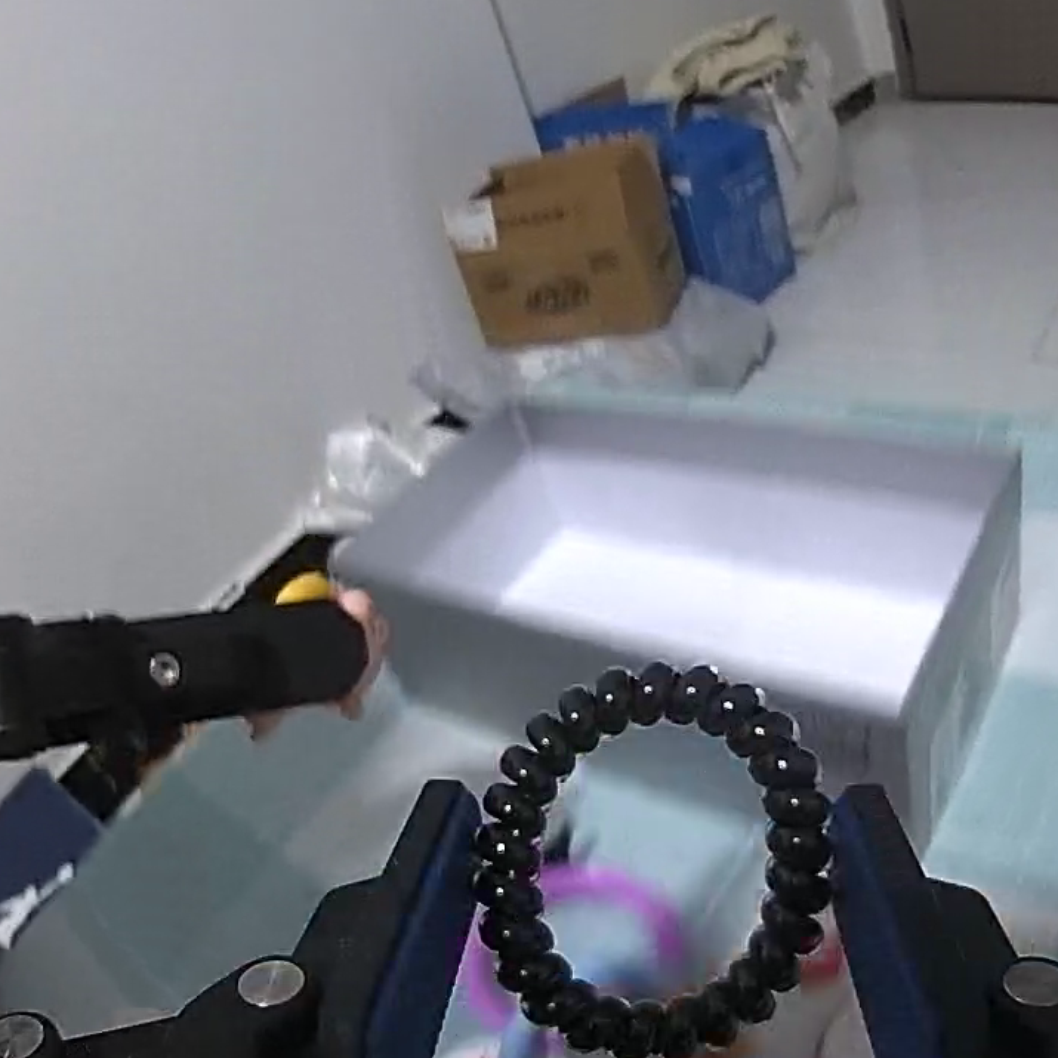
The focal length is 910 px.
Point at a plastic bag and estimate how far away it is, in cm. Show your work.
Location: (712, 338)
Endpoints: (419, 368), (771, 328)
Apparent size = sqrt((771 - 419)^2 + (368 - 328)^2) = 354 px
True size ≈ 49.2 cm
Depth = focal length * true size / apparent size = 910 * 49.2 / 354 = 126.5 cm
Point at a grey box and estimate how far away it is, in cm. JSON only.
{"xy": [836, 571], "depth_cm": 28.6}
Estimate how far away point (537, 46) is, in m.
1.266
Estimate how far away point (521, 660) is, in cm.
23.6
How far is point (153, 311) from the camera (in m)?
0.888
